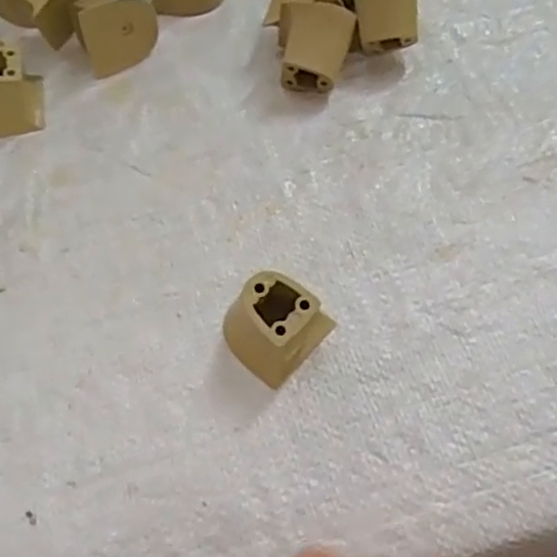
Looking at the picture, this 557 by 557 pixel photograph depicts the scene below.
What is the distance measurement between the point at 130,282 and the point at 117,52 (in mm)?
154

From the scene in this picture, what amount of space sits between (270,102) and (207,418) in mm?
185

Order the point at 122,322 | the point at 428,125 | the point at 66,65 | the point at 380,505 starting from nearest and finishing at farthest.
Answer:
the point at 380,505, the point at 122,322, the point at 428,125, the point at 66,65

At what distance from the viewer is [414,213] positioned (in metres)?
0.358

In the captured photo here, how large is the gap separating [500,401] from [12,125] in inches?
11.88

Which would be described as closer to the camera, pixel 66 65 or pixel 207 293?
pixel 207 293

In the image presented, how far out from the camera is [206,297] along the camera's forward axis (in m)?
0.344

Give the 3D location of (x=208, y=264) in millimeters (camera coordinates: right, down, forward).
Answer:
(-36, -7, 352)

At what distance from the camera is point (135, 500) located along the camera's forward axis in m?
0.299

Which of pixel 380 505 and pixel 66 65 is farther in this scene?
pixel 66 65

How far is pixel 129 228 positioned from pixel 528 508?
0.754 ft

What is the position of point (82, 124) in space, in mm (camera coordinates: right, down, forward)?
(-114, -89, 397)

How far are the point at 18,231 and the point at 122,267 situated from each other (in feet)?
0.209

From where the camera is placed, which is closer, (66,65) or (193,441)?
(193,441)

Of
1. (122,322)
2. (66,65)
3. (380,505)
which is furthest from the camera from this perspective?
(66,65)

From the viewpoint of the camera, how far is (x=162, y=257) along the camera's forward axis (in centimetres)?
35.5

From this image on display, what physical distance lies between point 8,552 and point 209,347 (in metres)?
0.121

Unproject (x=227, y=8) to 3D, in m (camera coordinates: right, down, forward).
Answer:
(-0.033, -0.173, 0.438)

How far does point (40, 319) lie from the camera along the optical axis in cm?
34.4

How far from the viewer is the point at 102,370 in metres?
0.329

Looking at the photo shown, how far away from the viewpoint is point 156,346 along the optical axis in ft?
1.090

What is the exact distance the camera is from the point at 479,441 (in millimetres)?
305

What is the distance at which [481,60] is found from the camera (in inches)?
15.99
